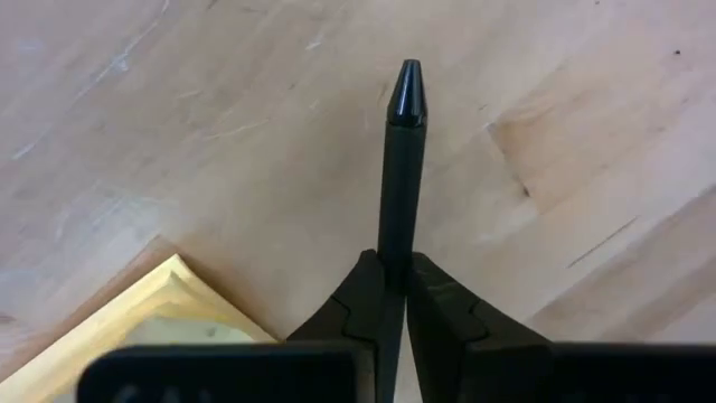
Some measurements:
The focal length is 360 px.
**What's the camera's distance to the spot at pixel <594, 172>?
[A] 0.125 metres
[B] 0.066 metres
[C] 0.237 metres**
[A] 0.125 metres

**distance from the spot at pixel <83, 20> to the spot at pixel <364, 66>?
[A] 0.035 metres
[B] 0.103 metres
[C] 0.060 metres**
[C] 0.060 metres

**Let me know the depth of the spot at pixel <364, 66>.
[A] 0.042 metres
[B] 0.019 metres
[C] 0.009 metres
[D] 0.091 metres**
[D] 0.091 metres

